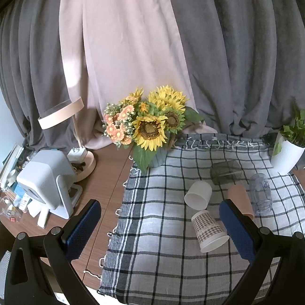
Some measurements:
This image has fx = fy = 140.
The camera's distance to the lamp at pixel (62, 115) comes out to 36.7 cm.
Taking depth into account, the plain white cup at pixel (198, 194) and the wooden table at pixel (105, 185) are 32.6 cm apart.
Going straight from the lamp at pixel (62, 115) to the patterned paper cup at pixel (208, 230) covers 50.2 cm.
The camera sees the plain white cup at pixel (198, 194) at a depth of 34.7 cm.
